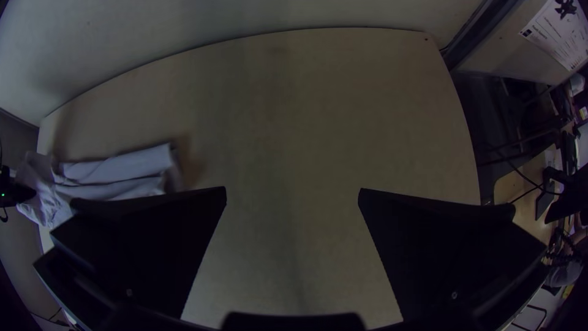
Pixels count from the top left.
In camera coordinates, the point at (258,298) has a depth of 22 centimetres.
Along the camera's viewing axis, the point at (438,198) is 25 centimetres out.
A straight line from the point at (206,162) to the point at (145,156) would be 10 centimetres long.
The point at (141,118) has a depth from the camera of 29 centimetres.
